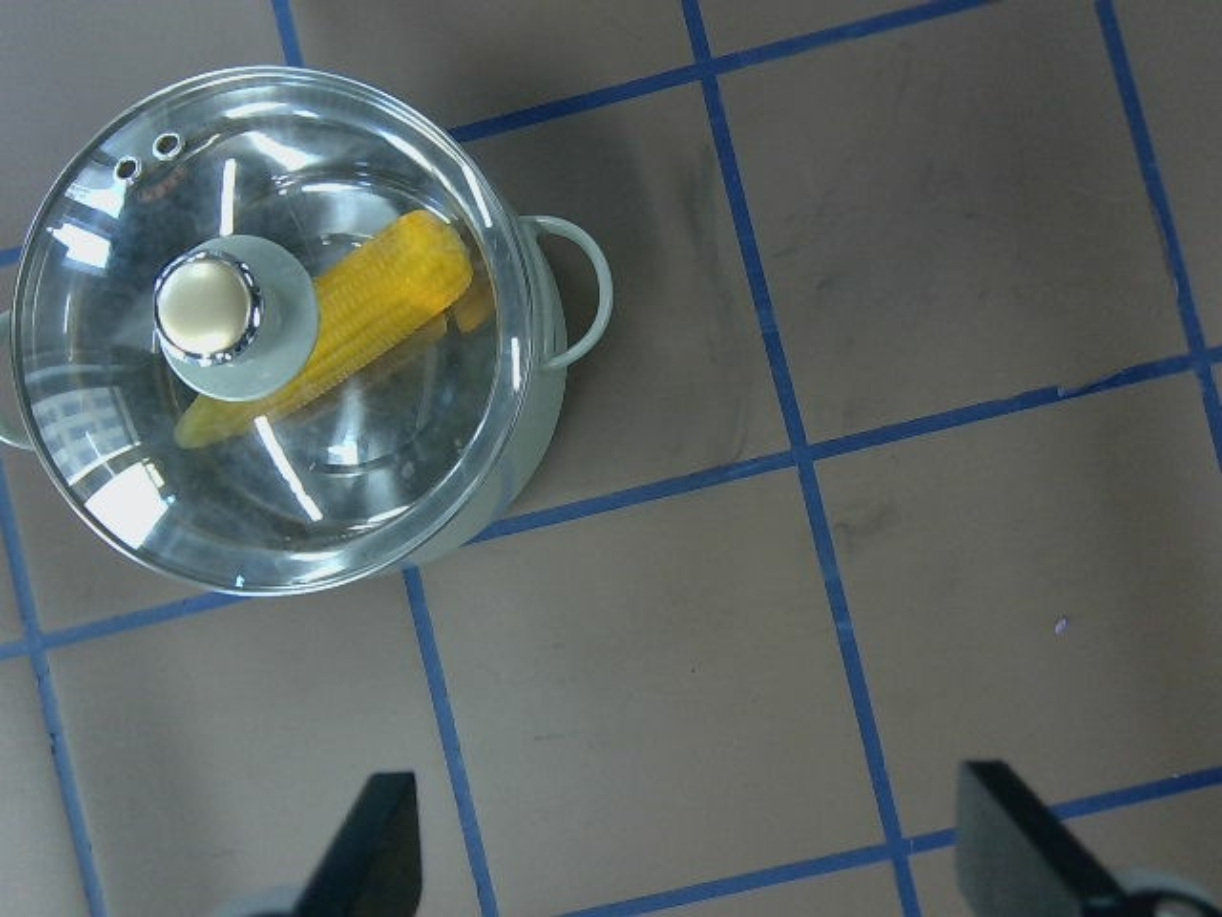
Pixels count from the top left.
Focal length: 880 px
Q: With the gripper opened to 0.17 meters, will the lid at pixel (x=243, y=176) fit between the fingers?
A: nope
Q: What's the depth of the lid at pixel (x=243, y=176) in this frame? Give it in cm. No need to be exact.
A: 43 centimeters
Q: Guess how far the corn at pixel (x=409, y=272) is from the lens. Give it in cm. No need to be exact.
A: 43 centimeters
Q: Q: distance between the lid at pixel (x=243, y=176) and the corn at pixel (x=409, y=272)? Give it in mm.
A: 95 millimeters
